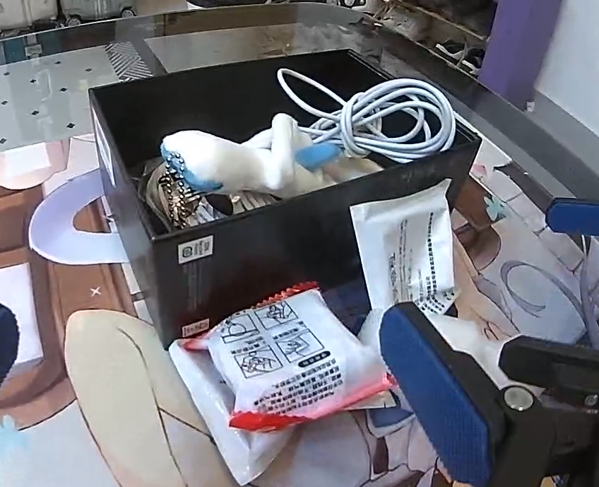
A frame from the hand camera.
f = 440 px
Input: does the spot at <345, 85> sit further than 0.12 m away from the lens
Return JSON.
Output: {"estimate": true}
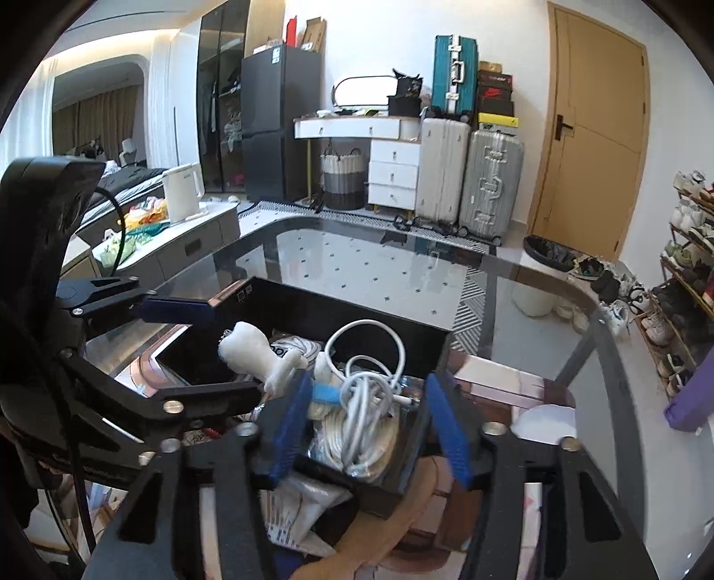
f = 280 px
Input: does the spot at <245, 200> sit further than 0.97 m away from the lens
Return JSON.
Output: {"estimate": true}
